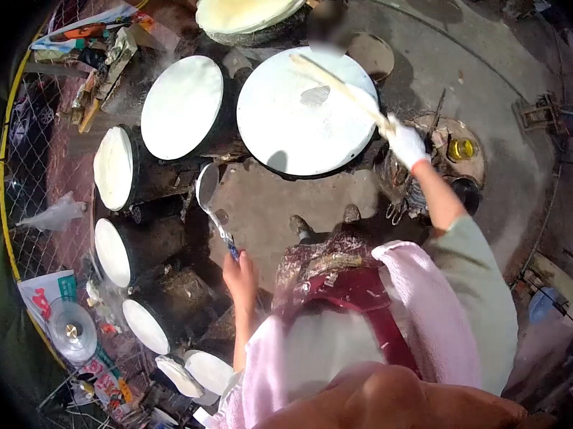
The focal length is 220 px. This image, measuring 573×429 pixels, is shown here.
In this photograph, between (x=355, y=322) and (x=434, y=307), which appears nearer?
(x=434, y=307)

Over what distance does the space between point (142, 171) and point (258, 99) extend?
57.9 centimetres

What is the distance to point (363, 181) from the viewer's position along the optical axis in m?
1.27

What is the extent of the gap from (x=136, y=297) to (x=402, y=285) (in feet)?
4.52

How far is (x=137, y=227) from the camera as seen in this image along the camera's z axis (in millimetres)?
962

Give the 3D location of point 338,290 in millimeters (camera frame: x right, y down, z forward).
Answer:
(83, 122, 335)

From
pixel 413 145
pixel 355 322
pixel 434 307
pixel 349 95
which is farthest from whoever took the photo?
pixel 349 95

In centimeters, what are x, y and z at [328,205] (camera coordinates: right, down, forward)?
(26.1, -5.7, 134.5)

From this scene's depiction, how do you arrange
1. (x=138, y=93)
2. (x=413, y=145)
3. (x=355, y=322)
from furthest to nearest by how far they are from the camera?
(x=138, y=93) → (x=413, y=145) → (x=355, y=322)

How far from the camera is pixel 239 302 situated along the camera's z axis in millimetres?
408

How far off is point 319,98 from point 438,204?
15.56 inches

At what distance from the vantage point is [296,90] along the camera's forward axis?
0.53 metres

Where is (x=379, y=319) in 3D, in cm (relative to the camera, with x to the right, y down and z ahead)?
(11.0, 12.4, 22.4)

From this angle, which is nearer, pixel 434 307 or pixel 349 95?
pixel 434 307

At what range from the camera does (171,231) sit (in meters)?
1.16

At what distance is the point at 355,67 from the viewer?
489 millimetres

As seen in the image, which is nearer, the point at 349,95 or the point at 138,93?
the point at 349,95

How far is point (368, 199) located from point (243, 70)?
1.02 metres

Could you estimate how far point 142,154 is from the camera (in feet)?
2.46

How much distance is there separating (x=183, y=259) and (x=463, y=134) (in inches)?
68.67

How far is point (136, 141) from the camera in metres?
0.72

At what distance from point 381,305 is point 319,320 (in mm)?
88

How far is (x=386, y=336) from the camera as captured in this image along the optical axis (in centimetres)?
19.1
